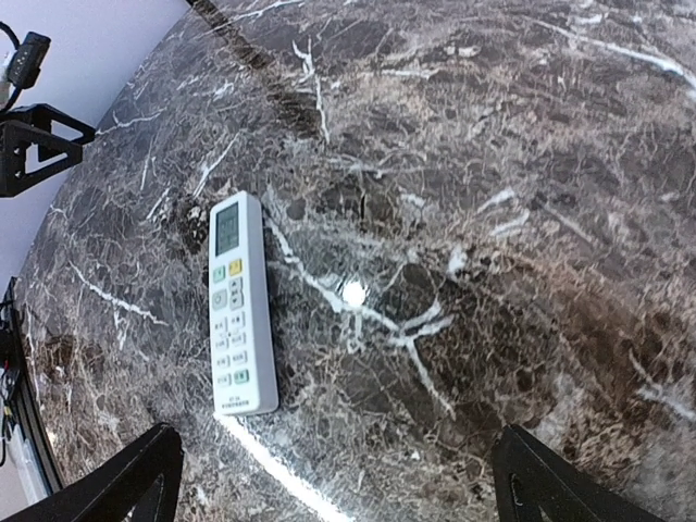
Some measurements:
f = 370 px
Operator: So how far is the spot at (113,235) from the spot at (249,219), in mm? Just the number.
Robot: 233
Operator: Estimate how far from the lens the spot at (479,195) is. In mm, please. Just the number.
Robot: 193
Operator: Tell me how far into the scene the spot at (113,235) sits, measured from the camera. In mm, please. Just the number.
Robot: 371
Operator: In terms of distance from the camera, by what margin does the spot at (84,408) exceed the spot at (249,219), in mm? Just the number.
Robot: 50
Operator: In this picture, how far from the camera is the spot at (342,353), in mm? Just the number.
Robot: 197
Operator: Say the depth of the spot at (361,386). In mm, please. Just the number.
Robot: 186
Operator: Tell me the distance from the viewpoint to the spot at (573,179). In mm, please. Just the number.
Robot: 170
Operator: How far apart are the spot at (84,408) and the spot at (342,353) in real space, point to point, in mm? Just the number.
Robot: 291
